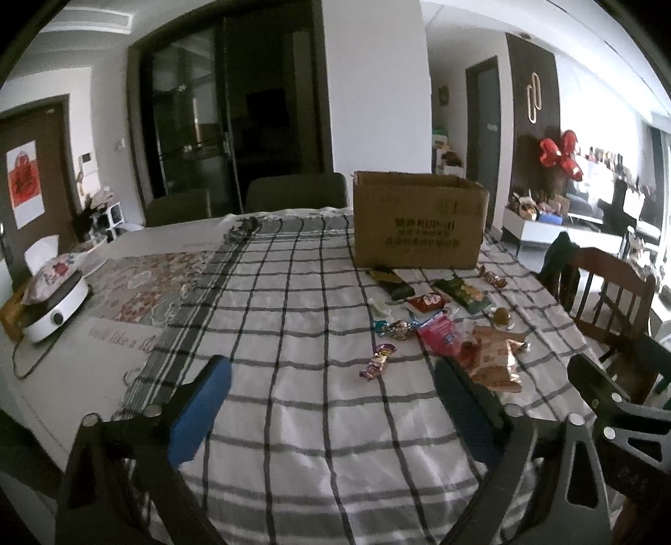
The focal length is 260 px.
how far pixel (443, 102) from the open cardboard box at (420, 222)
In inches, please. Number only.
173.3

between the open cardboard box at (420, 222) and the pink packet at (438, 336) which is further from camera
open cardboard box

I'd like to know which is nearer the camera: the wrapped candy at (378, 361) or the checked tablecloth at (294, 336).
wrapped candy

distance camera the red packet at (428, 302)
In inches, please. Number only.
13.2

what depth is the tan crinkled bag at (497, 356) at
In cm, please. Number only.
22.3

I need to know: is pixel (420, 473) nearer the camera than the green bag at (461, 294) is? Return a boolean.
true

